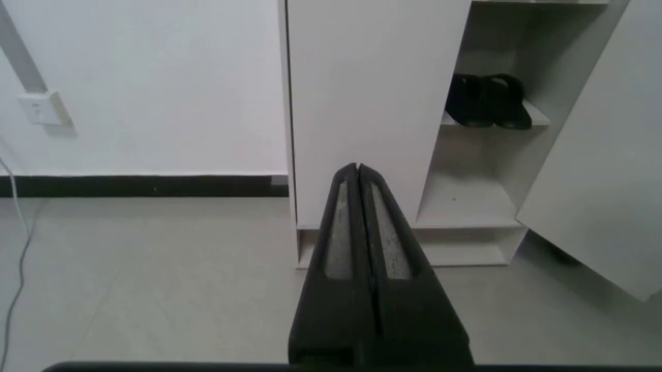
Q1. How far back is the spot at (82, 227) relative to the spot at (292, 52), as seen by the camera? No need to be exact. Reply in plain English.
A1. Depth difference is 40 cm.

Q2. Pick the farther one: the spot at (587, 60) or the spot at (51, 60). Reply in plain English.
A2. The spot at (51, 60), it's more distant.

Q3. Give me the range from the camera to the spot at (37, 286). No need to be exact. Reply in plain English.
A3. That's 72 cm.

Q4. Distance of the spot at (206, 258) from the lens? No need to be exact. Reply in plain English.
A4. Approximately 78 cm.

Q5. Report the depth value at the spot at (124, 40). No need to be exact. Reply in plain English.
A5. Roughly 68 cm from the viewpoint.

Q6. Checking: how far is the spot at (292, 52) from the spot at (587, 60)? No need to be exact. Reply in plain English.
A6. Roughly 46 cm.

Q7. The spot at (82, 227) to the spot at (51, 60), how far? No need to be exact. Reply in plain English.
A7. Looks like 39 cm.

